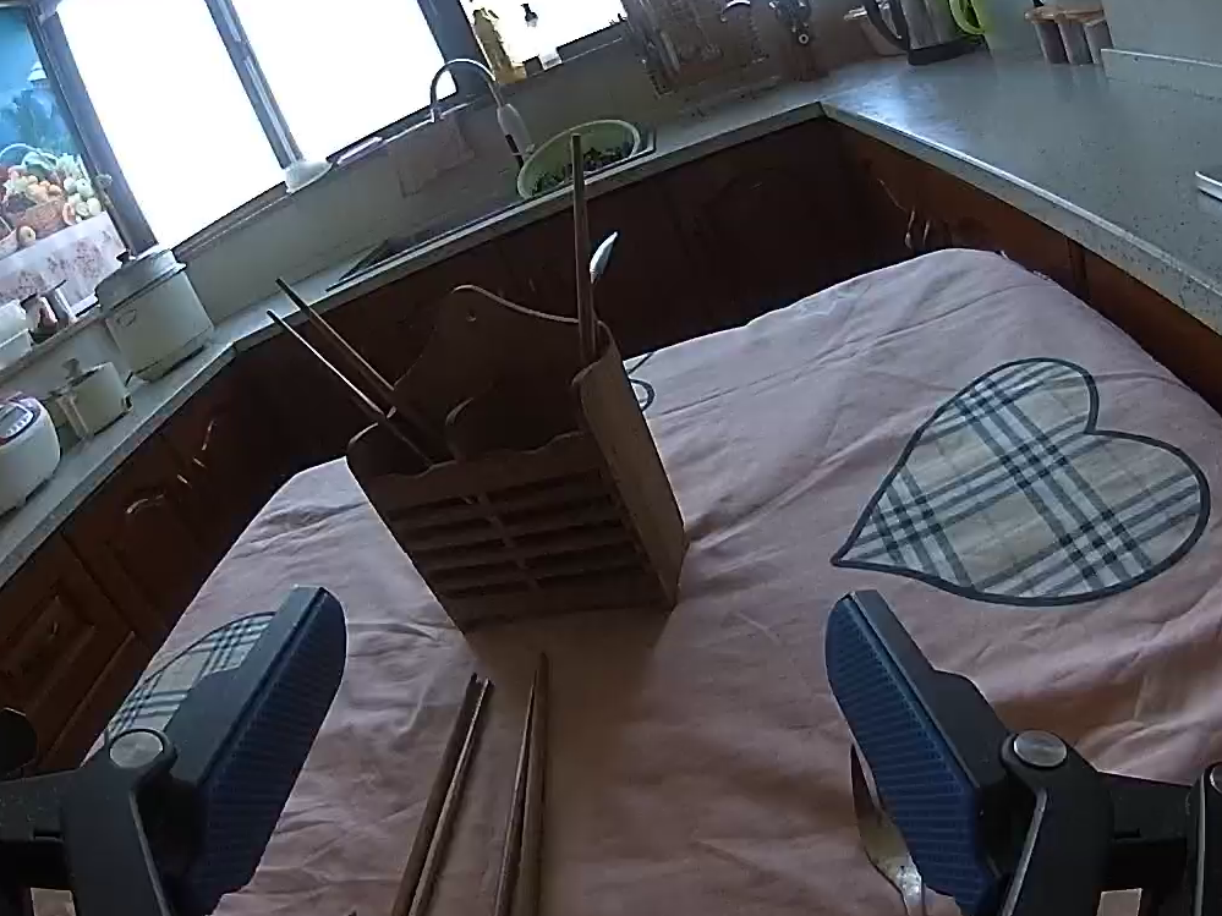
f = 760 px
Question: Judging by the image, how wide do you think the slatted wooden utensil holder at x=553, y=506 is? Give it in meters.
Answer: approximately 0.150m

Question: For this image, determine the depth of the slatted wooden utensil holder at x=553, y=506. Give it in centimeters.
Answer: approximately 36.1cm

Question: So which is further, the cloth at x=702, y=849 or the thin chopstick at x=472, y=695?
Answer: the thin chopstick

